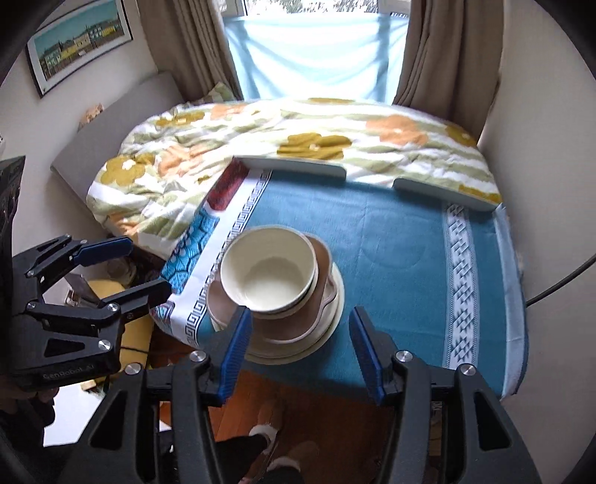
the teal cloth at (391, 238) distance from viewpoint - 39 cm.
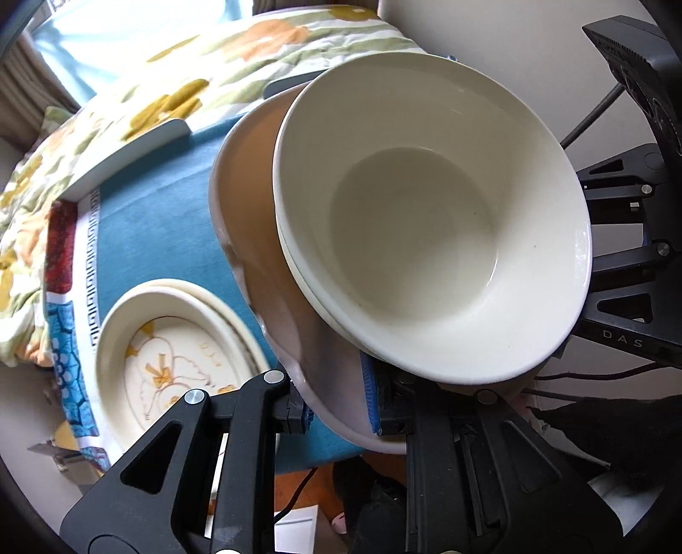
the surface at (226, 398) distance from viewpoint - 7 cm.
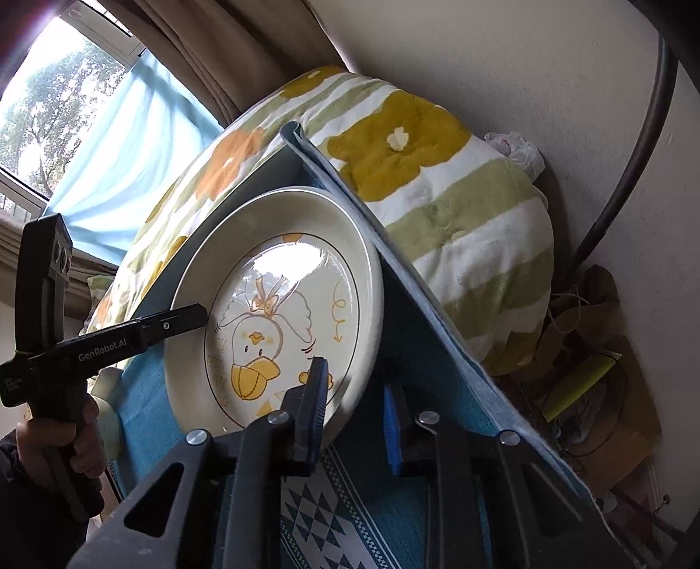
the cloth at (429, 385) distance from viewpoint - 12 cm.
